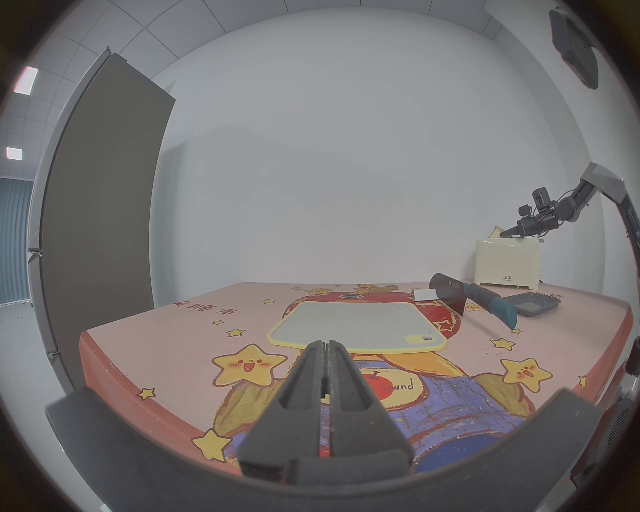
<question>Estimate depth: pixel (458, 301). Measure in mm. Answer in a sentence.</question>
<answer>Pixel (458, 301) sits 281 millimeters from the camera.</answer>
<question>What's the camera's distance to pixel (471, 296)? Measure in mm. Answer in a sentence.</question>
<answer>Judging by eye, pixel (471, 296) is 241 millimeters from the camera.</answer>
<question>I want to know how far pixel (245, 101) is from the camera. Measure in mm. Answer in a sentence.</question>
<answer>In camera coordinates, pixel (245, 101) has a depth of 562 millimeters.</answer>
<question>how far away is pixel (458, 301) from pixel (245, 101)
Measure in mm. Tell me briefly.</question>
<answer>Straight-line distance, pixel (245, 101) to pixel (458, 301): 1006 millimeters.</answer>
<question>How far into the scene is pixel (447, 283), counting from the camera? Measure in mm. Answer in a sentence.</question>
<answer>From the viewpoint of this photo, pixel (447, 283) is 322 millimeters away.</answer>
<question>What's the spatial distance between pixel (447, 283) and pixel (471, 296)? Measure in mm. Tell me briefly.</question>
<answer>Straight-line distance, pixel (447, 283) to pixel (471, 296): 82 millimeters.</answer>
